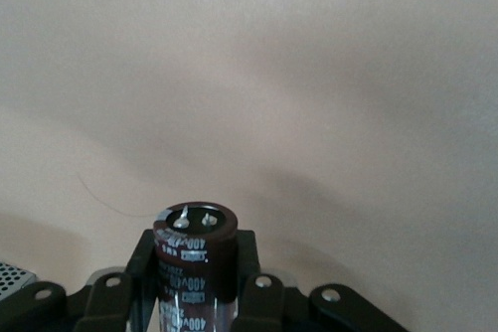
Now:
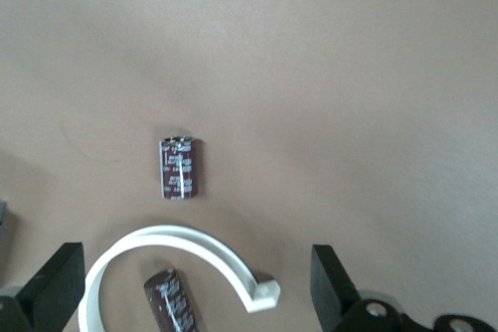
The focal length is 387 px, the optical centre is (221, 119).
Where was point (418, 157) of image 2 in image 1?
out of view
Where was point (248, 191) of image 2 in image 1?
[351, 235]
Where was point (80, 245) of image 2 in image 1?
on the gripper
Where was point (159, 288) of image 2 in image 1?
out of view
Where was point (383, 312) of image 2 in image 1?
on the gripper
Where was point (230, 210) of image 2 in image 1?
[327, 262]
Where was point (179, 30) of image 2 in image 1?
[212, 19]
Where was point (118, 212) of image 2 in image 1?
hidden
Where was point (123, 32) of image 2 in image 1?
[133, 37]
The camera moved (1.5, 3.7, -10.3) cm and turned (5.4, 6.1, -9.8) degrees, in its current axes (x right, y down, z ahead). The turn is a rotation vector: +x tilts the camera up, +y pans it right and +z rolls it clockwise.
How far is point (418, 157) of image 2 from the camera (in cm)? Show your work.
Match in image 1: out of view, so can't triangulate
Depth by eye ≈ 29.2 cm
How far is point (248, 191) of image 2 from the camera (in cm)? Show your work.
Match in image 1: (351, 235)
Lens distortion: small
Corrected for the turn = (351, 235) rotated by (-5.4, -6.1, 9.8) degrees = (286, 290)
Disparity in y = 290 - 191 = 99 px
Pixels from centre = 290 - 119 = 171 px
Depth = (focal length * move down - pixels from centre * move ahead) / disparity = (387 * 3.7 - 171 * (-10.3)) / 99 = (1431.9 - (-1761.3)) / 99 = 3193.2 / 99 = 32.3 cm
